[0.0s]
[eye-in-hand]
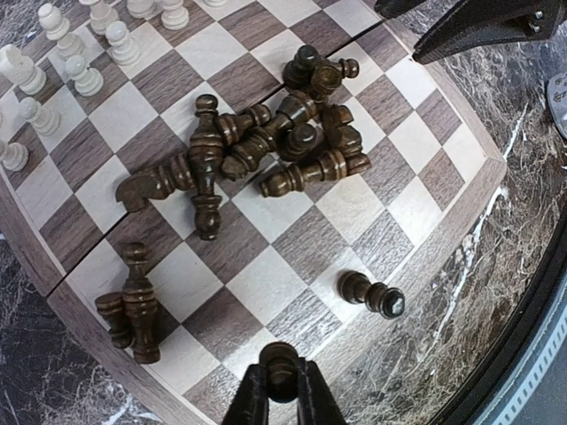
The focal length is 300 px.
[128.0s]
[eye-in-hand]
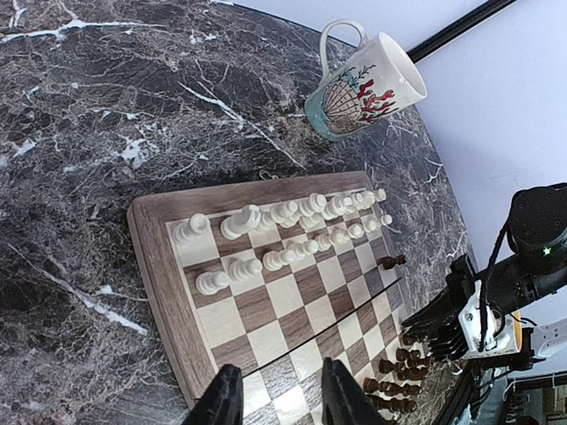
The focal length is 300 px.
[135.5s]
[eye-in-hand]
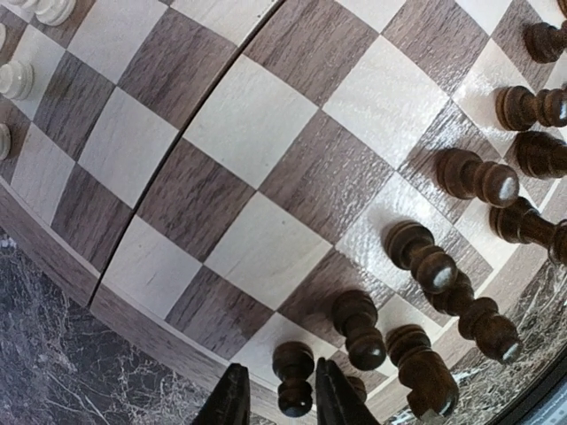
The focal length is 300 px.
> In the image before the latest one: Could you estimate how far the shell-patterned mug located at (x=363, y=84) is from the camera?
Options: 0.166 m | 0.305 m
0.305 m
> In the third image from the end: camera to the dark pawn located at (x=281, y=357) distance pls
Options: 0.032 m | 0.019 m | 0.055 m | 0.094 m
0.094 m
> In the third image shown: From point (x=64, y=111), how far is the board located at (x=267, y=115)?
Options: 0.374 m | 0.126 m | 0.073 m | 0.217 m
0.073 m
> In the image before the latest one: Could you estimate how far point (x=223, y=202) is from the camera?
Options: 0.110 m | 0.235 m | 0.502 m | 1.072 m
0.235 m
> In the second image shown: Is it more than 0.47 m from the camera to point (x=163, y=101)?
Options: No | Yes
No
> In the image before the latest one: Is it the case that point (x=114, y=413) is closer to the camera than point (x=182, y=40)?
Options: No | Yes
Yes
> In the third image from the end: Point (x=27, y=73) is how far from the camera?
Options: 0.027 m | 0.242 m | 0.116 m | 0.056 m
0.116 m
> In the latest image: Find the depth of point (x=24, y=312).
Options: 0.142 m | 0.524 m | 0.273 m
0.142 m
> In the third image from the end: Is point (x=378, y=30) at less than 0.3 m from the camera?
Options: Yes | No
Yes
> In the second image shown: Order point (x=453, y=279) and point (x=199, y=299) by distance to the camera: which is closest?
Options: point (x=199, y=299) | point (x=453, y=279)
point (x=199, y=299)
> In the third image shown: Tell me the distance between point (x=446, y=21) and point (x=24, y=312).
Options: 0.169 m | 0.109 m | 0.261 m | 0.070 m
0.261 m
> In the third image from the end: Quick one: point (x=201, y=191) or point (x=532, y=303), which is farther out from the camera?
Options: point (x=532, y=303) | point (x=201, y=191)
point (x=532, y=303)
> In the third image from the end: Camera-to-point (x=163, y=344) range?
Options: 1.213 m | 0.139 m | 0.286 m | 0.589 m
0.139 m
